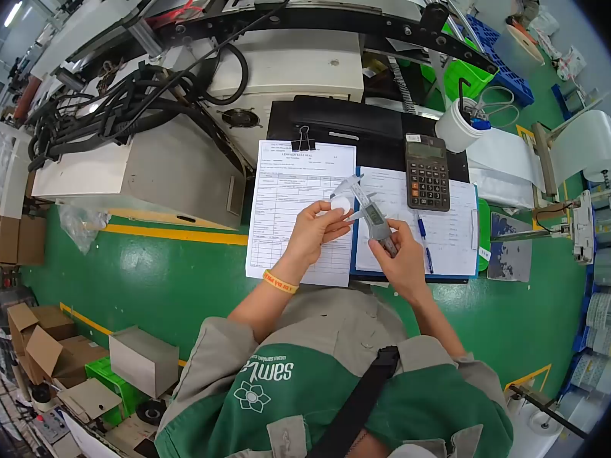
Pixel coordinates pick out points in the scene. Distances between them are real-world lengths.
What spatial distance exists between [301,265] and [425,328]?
0.224m

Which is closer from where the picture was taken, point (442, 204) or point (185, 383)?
point (185, 383)

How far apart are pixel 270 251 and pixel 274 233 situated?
0.121 feet

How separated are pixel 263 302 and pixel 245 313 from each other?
0.111 ft

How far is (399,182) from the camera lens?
0.474 metres

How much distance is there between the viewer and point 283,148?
0.484 m

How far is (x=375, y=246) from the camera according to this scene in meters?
0.367

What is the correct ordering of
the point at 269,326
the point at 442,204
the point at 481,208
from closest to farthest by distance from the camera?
the point at 269,326, the point at 442,204, the point at 481,208

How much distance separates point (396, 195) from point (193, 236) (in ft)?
3.842

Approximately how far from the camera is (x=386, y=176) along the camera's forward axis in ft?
1.568

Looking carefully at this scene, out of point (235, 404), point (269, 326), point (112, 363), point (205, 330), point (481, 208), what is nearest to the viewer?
point (235, 404)

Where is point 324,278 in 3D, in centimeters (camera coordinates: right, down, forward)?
(3.8, 9.7, 46.1)

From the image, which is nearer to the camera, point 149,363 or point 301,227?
point 301,227

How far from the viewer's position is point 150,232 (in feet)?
4.331

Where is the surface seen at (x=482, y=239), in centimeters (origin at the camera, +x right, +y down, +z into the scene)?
(77.4, 4.5, 81.4)

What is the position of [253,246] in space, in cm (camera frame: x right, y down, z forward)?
(-10.5, 3.6, 47.1)

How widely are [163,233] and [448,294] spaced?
180.8 cm

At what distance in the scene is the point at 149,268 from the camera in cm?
131.7

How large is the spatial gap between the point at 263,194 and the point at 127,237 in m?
1.524

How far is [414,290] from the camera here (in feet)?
1.072

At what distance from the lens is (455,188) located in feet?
1.520

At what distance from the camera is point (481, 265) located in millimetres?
828

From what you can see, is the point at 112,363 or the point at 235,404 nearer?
the point at 235,404
